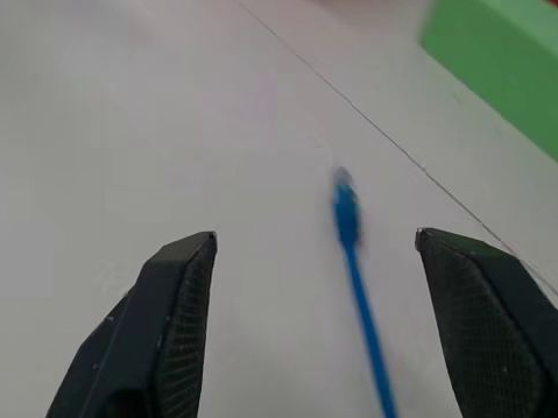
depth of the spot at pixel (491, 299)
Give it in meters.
0.070 m
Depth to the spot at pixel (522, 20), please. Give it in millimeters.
268 mm
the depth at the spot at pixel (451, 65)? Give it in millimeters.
309 mm
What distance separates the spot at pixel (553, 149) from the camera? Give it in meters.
0.275 m
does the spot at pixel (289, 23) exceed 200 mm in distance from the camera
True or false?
true
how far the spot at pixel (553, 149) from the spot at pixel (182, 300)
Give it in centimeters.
27.6 cm
